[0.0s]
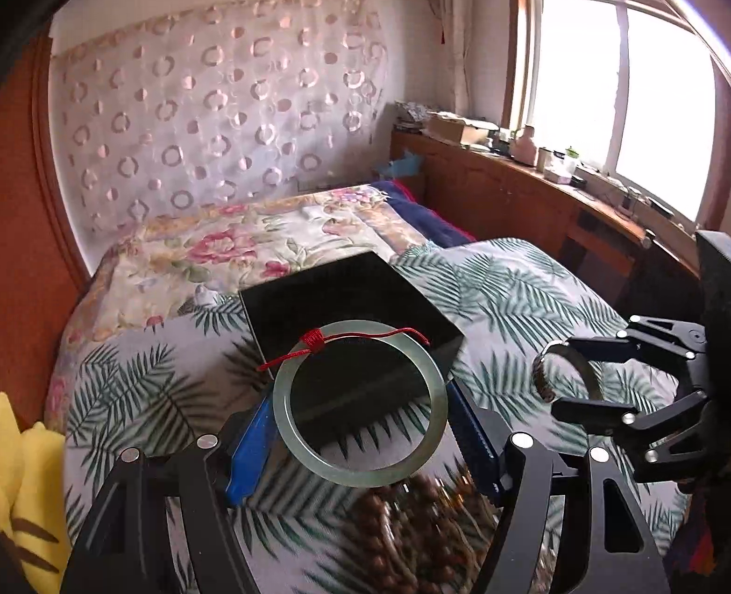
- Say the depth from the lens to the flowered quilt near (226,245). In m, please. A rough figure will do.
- 0.95 metres
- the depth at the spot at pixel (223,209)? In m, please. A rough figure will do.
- 1.18 metres
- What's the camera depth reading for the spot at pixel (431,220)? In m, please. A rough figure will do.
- 1.14 metres
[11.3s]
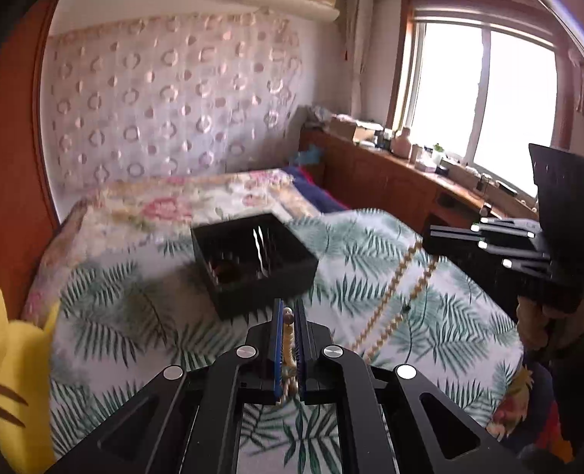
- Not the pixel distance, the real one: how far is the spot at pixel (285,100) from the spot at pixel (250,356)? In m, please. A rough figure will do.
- 2.29 metres
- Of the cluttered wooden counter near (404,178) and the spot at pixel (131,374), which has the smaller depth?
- The spot at pixel (131,374)
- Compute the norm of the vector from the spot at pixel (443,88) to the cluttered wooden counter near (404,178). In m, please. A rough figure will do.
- 1.00 metres
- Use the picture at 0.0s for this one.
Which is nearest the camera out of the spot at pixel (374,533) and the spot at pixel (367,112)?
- The spot at pixel (374,533)
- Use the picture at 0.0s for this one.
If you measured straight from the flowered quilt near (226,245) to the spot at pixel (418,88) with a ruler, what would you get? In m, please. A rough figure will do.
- 1.93 metres
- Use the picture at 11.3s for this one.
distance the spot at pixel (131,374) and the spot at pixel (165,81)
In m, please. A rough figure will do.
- 2.03 metres
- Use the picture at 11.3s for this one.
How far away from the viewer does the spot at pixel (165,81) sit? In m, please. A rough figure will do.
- 1.37 metres
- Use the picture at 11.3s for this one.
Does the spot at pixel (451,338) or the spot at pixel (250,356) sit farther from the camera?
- The spot at pixel (451,338)
